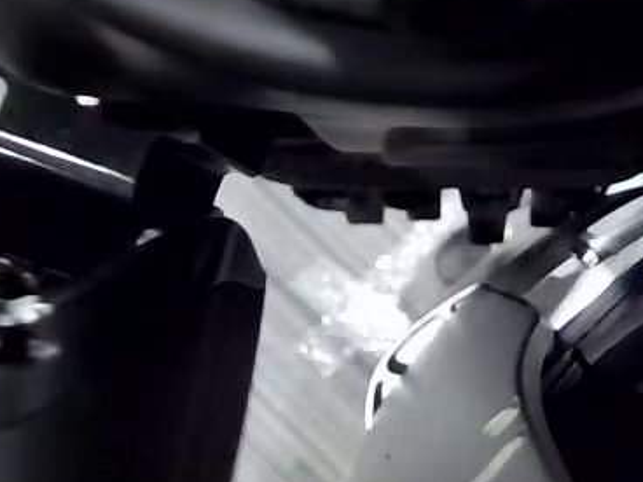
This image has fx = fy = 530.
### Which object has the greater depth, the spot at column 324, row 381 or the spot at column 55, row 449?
the spot at column 324, row 381

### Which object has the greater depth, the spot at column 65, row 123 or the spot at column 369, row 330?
the spot at column 369, row 330

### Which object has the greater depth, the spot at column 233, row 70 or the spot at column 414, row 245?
the spot at column 414, row 245

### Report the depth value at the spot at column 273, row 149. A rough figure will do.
3 inches

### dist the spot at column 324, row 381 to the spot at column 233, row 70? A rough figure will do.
28 inches

